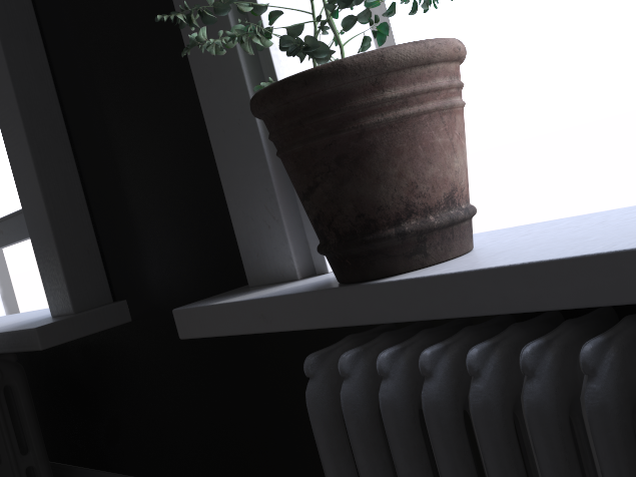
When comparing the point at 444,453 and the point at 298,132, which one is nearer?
the point at 444,453

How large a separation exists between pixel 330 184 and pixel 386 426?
0.38 metres

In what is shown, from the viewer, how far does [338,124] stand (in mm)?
1360

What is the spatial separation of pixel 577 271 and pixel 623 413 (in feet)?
0.59

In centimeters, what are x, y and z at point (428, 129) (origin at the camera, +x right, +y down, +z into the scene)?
(17, -17, 138)

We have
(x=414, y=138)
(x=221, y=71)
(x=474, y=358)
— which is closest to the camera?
(x=474, y=358)

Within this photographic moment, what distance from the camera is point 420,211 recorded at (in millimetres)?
1389

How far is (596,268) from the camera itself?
1089mm

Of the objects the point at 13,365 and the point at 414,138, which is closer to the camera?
the point at 414,138

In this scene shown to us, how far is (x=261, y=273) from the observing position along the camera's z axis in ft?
6.17

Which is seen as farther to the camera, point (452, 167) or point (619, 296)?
point (452, 167)

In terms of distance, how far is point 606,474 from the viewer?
1033 mm

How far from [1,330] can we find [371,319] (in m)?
1.79

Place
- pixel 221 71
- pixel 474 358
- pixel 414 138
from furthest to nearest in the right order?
pixel 221 71 > pixel 414 138 > pixel 474 358

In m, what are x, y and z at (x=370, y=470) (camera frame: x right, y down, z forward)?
(0.08, 0.36, 1.37)

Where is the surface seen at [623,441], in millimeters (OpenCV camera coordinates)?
(350, 233, 1032)

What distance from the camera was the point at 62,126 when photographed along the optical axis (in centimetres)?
270

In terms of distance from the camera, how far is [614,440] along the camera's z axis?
3.37ft

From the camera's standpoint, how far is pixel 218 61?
183 cm

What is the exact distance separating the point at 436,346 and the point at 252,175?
0.70m

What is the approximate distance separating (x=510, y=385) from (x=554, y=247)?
0.68 ft

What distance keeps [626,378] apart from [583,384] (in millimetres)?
49

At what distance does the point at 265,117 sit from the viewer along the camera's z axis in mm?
1463
